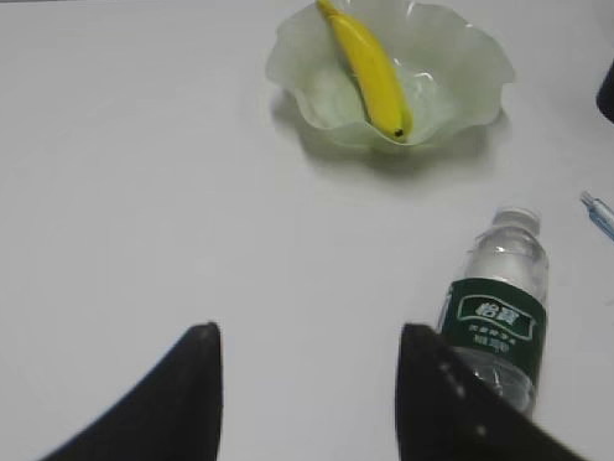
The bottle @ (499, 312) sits 357 mm from the camera.
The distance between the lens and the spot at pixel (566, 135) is 551 mm.
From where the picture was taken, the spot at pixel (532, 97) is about 586 mm away.
